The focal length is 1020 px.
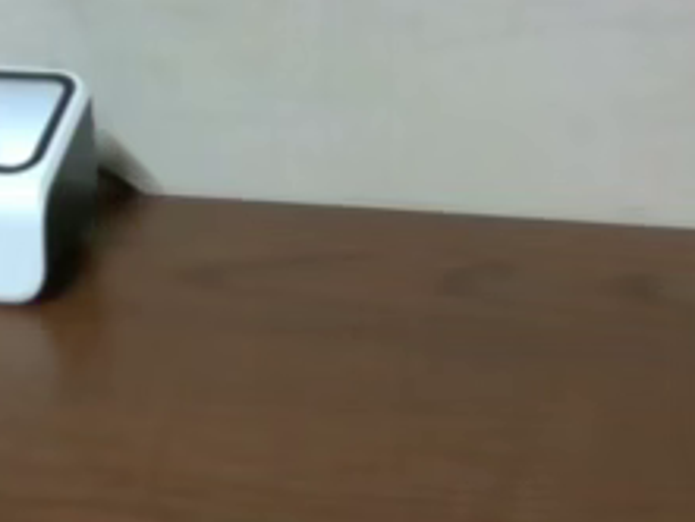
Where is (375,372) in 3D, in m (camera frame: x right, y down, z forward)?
(0.012, 0.050, 0.459)

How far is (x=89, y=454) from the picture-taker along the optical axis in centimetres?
39.5

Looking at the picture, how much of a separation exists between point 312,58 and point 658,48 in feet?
0.606

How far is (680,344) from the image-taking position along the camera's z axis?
0.493 meters

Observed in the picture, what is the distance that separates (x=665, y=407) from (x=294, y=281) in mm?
193

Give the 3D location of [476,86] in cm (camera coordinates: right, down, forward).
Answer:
(7.0, -9.6, 58.8)

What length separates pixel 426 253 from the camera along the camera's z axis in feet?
1.879

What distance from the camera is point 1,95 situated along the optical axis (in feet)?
1.747

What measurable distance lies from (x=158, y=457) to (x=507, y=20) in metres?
0.314

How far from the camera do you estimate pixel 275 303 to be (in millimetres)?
514

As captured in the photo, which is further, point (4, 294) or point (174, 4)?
point (174, 4)

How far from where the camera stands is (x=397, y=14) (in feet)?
1.887

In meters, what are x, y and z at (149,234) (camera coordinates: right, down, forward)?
(-0.115, -0.015, 0.583)

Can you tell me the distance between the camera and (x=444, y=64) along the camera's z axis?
1.917ft

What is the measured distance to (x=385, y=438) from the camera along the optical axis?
414mm

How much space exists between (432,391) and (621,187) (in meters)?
0.218

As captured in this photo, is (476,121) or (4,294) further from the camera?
(476,121)

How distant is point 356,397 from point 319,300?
3.54 inches

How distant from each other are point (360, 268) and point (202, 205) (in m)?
0.123

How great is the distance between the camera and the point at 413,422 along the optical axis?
427mm
